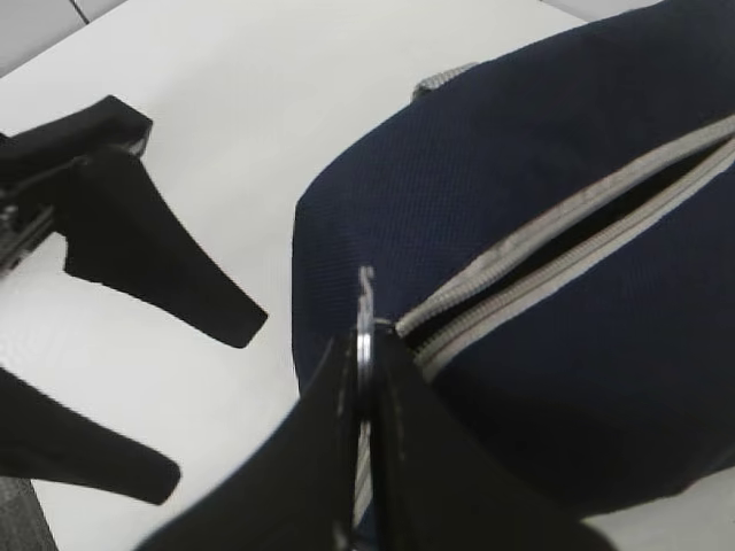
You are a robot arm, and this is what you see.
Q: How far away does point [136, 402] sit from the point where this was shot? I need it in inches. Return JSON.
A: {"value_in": 16.0}
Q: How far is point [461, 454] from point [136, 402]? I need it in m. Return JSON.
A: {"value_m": 0.384}
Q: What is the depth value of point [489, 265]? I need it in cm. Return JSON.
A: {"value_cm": 13.6}
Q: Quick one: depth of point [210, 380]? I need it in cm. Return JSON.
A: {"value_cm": 40.3}
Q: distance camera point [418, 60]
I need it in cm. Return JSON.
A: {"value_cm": 54.4}
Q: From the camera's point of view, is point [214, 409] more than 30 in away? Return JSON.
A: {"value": false}
